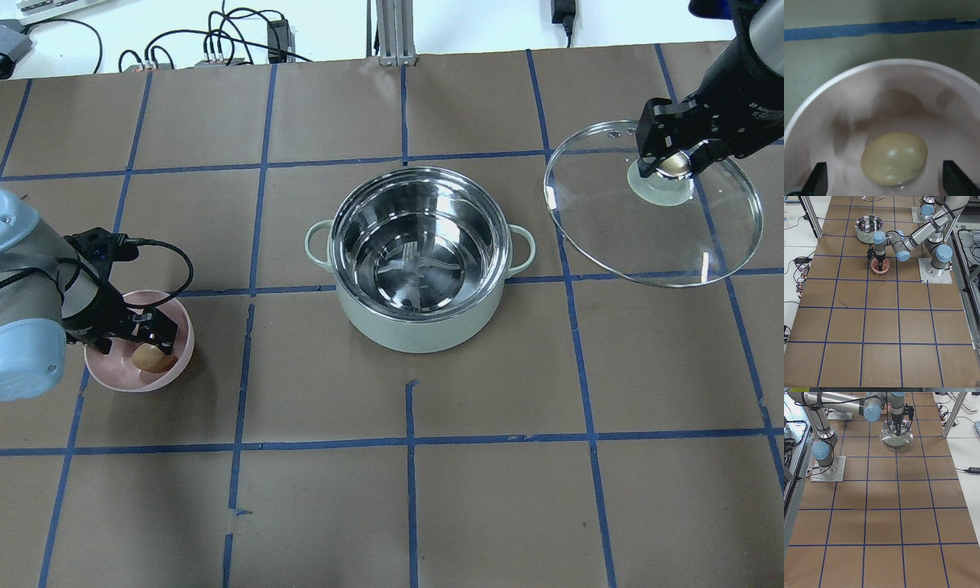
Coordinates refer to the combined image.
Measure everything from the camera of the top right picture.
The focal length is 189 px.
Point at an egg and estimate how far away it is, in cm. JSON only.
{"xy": [894, 159], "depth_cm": 15.0}
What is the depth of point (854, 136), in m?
0.178
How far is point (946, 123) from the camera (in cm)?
16.4
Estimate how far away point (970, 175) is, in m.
0.147
